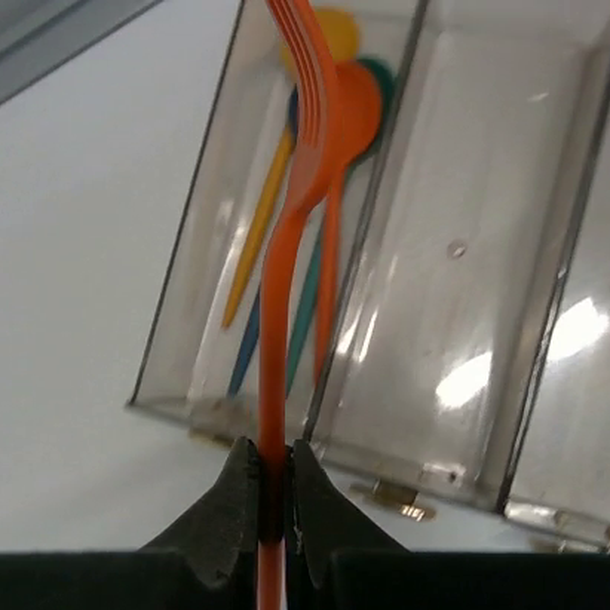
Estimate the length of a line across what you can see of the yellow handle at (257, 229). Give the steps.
Real size ≈ 10.7 cm
Edges: (225, 328), (290, 131)
Size in the image = sqrt((290 - 225)^2 + (328 - 131)^2) = 207 px
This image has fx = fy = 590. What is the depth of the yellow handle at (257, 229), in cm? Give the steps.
Depth = focal length * real size / size in the image = 590 * 10.7 / 207 = 30.5 cm
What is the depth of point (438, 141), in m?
0.29
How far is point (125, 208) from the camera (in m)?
0.33
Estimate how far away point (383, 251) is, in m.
0.29
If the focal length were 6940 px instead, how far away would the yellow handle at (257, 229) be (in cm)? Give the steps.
Depth = focal length * real size / size in the image = 6940 * 10.7 / 207 = 358.7 cm
